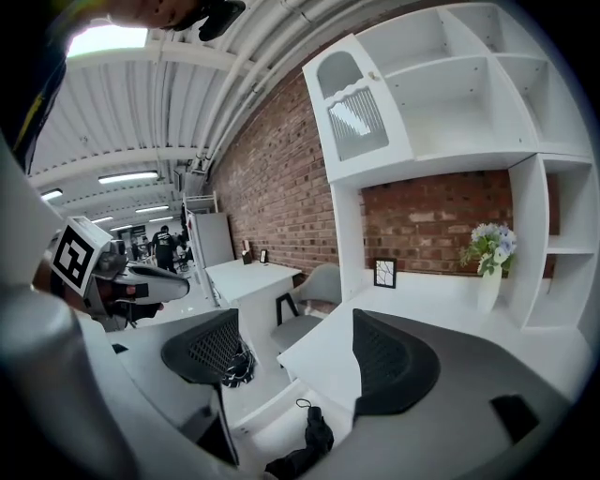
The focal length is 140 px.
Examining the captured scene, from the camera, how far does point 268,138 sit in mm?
1168

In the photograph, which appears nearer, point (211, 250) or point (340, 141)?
point (340, 141)

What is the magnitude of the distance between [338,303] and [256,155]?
1587 millimetres

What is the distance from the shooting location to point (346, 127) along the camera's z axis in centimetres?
40.8

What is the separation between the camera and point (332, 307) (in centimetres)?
104.1

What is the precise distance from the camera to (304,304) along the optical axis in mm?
1244

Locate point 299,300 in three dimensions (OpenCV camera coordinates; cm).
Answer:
(1.2, 44.1, 103.4)

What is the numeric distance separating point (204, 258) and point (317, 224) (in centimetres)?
179.2

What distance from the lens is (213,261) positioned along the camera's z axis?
1.973 m

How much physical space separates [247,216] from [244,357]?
5.029ft

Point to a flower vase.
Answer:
(489, 258)

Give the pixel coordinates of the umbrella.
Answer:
[309, 448]

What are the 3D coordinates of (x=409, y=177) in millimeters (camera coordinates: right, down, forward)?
(472, -274, 483)

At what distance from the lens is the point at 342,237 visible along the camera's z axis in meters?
0.553

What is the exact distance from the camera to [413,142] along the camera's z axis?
298 mm

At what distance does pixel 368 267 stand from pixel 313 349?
581 mm

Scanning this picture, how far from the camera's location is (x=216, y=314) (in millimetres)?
76

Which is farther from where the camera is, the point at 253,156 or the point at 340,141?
the point at 253,156

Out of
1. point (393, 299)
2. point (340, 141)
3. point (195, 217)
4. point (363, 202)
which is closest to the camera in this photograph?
point (340, 141)
